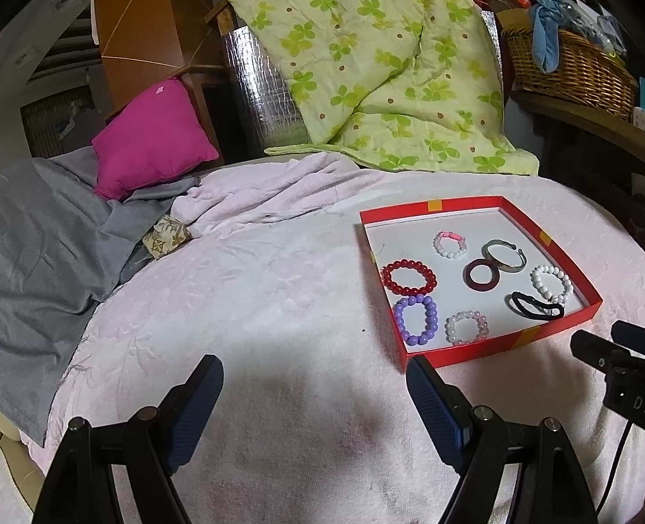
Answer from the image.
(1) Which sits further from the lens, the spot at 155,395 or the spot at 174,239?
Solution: Probably the spot at 174,239.
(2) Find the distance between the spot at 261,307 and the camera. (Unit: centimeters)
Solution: Estimated at 32.0 cm.
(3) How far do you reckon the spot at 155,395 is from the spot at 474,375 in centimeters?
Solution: Around 33.0 cm.
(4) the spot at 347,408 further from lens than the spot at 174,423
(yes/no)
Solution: yes
